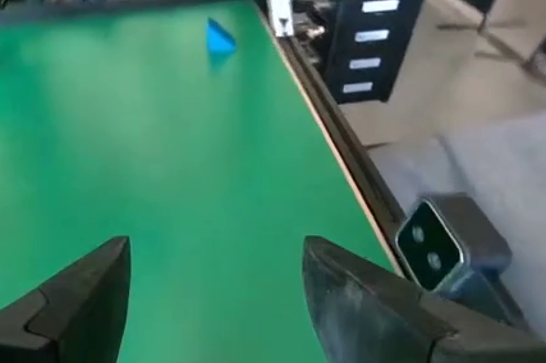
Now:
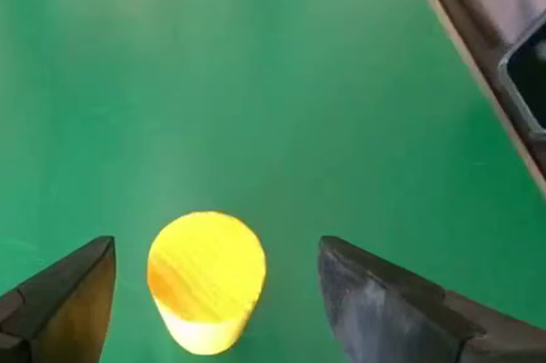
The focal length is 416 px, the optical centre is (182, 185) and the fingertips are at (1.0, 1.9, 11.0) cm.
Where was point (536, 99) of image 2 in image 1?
[417, 267]
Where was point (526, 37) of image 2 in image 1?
[405, 222]
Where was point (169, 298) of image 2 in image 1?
out of view
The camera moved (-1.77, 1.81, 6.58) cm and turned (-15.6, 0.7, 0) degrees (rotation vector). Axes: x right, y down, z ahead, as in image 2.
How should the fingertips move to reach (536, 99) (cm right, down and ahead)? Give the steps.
Same point in image 1: (417, 267)
Lens distortion: small
Corrected for the turn = (417, 267) rotated by (15.6, -0.7, 0) degrees = (407, 152)
Disparity in x = 407 − 536 = -129 px
Pixels from centre = 407 − 182 = 225 px
Depth = (focal length × move right − pixels from centre × move ahead) ÷ disparity = (416 × (-1.77) − 225 × 6.58) ÷ (-129) = (-736.32 − 1480.5) ÷ (-129) = -2216.82 ÷ (-129) = 17.2 cm
Right of the camera ≈ 14.8 cm
Down from the camera ≈ -3.6 cm
From the fingertips = (right, down, depth) − fingertips = (14.8, -3.6, 17.2) − (1.0, 1.9, 11.0) = (13.8, -5.5, 6.2) cm
Would the fingertips close on that exact spot? no
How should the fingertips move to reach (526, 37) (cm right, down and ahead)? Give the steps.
Same point in image 1: (405, 222)
Lens distortion: small
Corrected for the turn = (405, 222) rotated by (15.6, -0.7, 0) degrees = (401, 108)
Disparity in x = 401 − 526 = -125 px
Pixels from centre = 401 − 182 = 219 px
Depth = (focal length × move right − pixels from centre × move ahead) ÷ disparity = (416 × (-1.77) − 219 × 6.58) ÷ (-125) = (-736.32 − 1441.02) ÷ (-125) = -2177.34 ÷ (-125) = 17.4 cm
Right of the camera ≈ 14.6 cm
Down from the camera ≈ -6.3 cm
From the fingertips = (right, down, depth) − fingertips = (14.6, -6.3, 17.4) − (1.0, 1.9, 11.0) = (13.6, -8.2, 6.4) cm
Would the fingertips close on that exact spot? no
